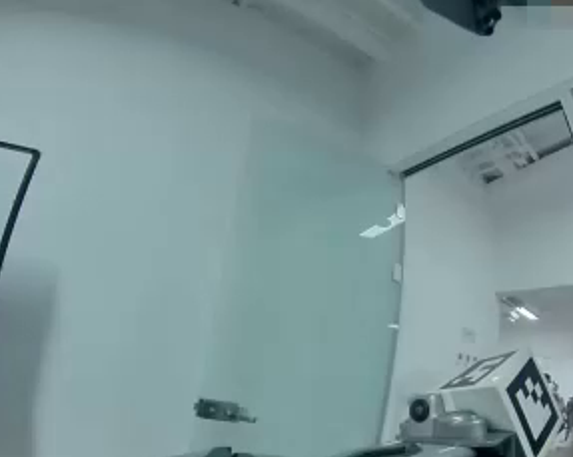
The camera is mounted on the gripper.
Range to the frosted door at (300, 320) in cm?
134

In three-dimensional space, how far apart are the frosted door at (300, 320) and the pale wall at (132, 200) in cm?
94

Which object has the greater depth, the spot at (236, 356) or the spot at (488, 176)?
spot at (488, 176)

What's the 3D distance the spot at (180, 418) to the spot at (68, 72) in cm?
185

